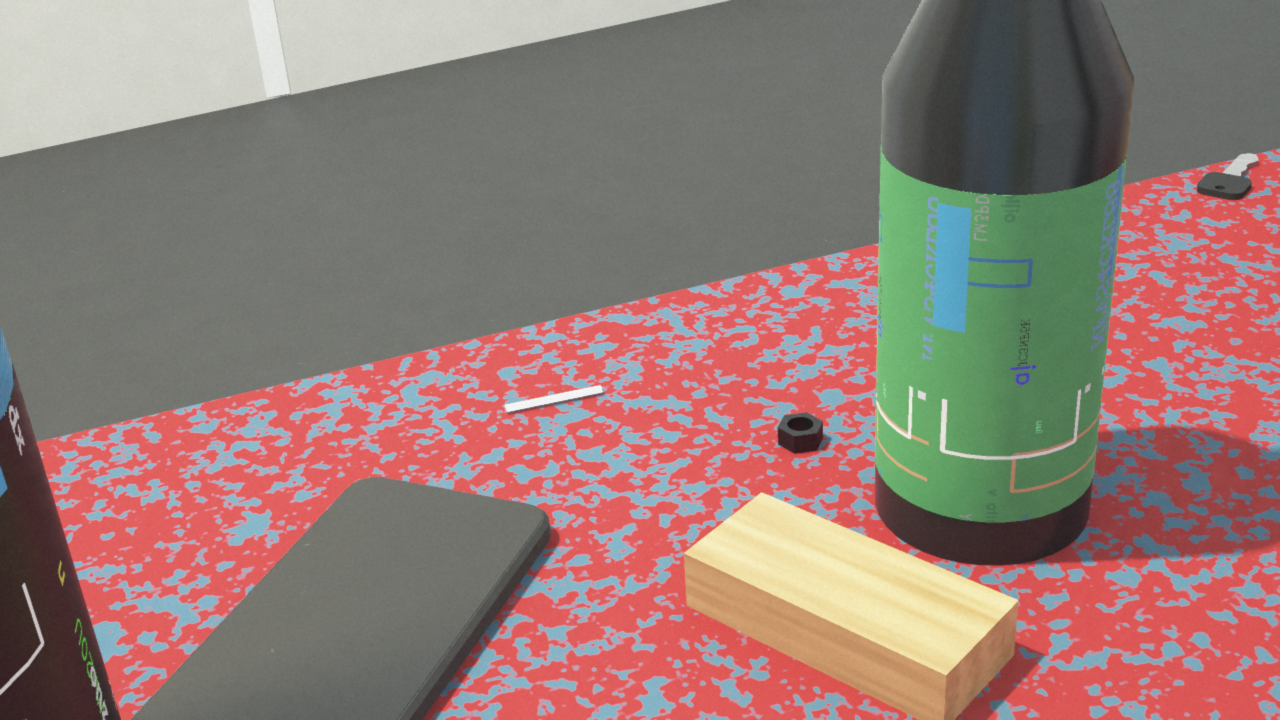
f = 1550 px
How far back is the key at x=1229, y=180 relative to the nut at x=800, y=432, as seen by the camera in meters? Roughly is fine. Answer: About 0.15 m.
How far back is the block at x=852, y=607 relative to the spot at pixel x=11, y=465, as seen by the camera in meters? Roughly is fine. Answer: About 0.16 m.
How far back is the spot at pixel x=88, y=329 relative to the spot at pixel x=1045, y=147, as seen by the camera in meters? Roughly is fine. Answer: About 1.56 m.
